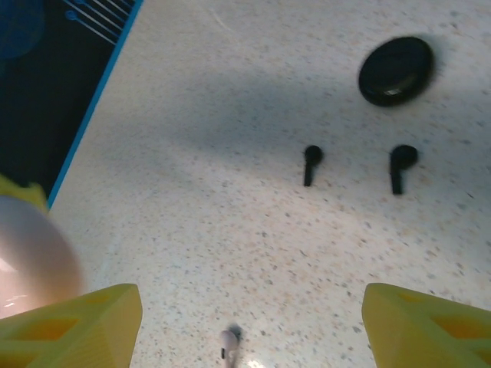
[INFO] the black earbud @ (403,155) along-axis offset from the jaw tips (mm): 109
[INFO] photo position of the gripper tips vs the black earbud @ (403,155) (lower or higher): lower
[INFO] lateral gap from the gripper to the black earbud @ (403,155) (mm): 96 right
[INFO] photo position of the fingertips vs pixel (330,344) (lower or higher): higher
